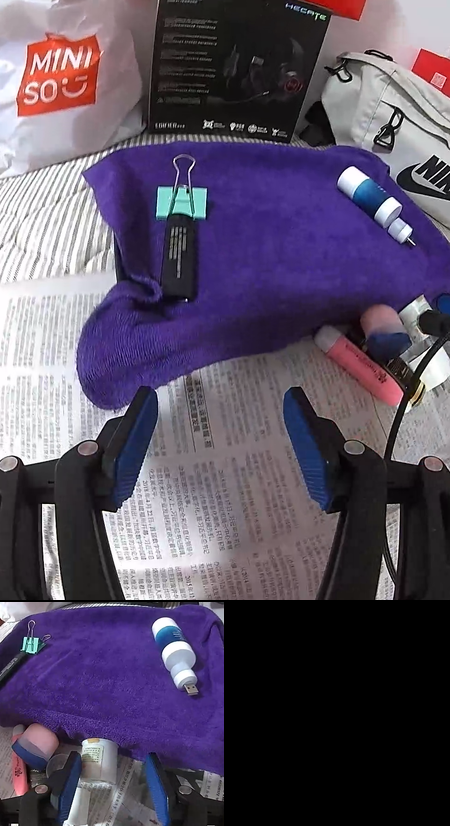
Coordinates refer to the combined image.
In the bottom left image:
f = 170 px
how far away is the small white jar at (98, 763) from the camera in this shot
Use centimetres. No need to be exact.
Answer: roughly 12 centimetres
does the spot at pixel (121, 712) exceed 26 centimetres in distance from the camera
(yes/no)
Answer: no
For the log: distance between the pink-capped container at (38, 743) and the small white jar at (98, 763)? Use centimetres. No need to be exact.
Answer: roughly 5 centimetres
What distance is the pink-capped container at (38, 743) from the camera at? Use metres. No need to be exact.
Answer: roughly 0.13 metres
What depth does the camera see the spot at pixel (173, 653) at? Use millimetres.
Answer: roughly 160 millimetres
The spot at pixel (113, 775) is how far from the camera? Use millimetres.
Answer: roughly 120 millimetres
